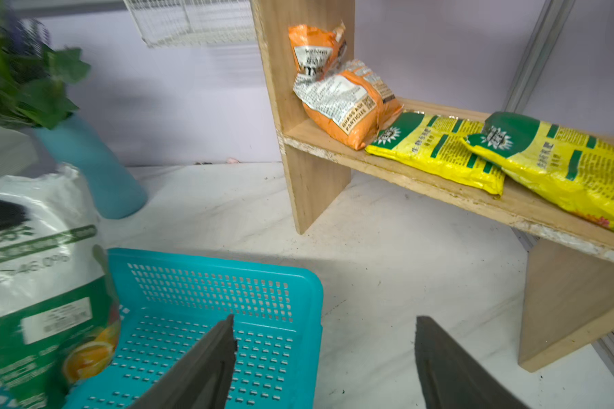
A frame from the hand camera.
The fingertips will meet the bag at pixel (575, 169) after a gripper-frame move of 20.4 cm to the right, 2.5 cm up and 11.6 cm forward.
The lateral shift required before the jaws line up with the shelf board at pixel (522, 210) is 17.3 cm to the right.
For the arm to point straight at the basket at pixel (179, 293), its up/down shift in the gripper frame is 19.2 cm down.
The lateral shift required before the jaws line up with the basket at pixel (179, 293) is 22.4 cm to the left.
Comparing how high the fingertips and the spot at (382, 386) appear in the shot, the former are higher.
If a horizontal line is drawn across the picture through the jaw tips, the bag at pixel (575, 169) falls above it.
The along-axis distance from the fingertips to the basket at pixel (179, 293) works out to 19.5 cm.
